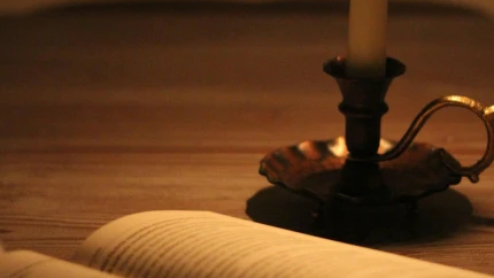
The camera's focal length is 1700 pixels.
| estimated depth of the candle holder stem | 96.7cm |
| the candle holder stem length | 6.9cm |
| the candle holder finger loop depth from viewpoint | 93.6cm |
